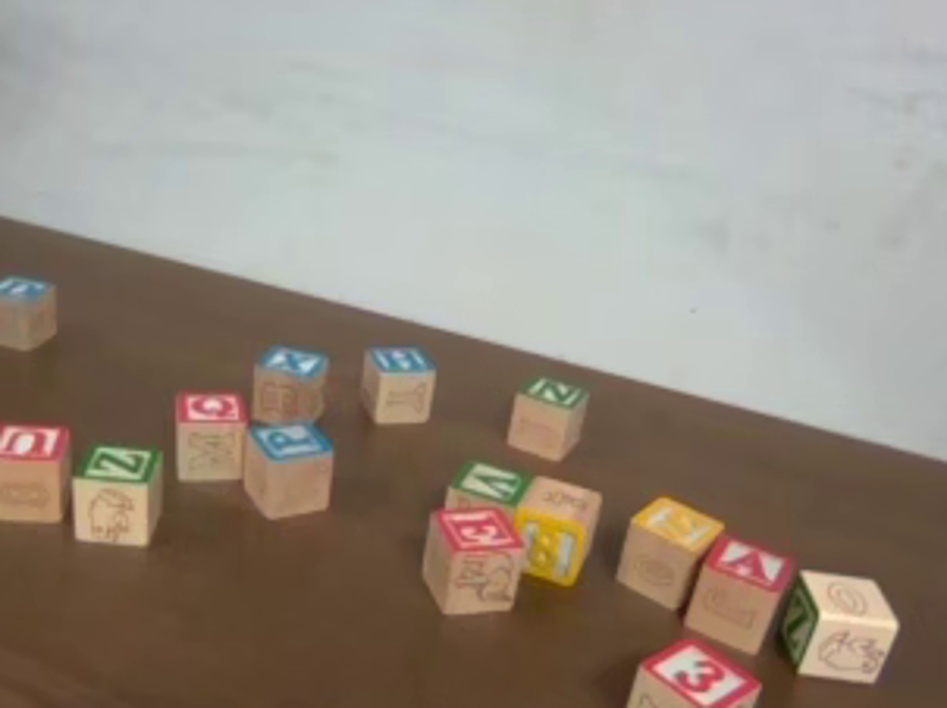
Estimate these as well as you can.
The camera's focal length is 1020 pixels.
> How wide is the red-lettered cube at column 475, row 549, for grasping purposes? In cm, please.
3.9 cm.
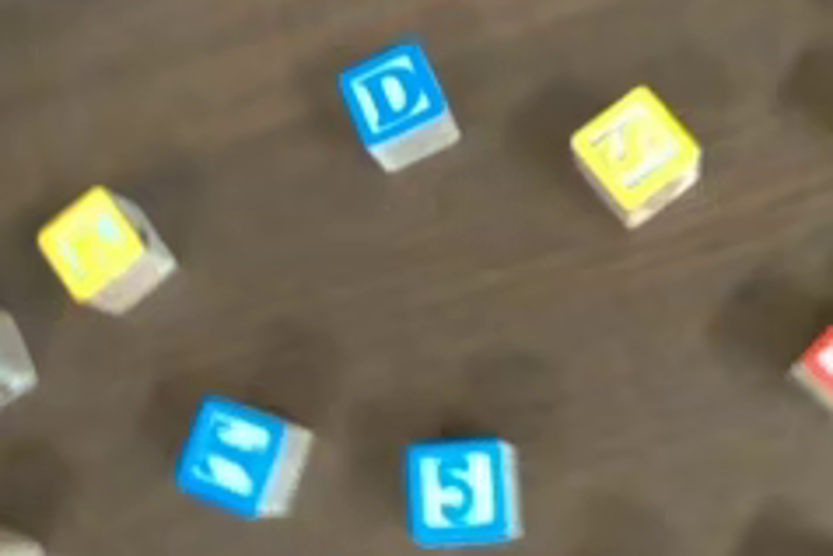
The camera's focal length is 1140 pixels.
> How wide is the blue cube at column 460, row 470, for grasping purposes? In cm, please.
3.3 cm.
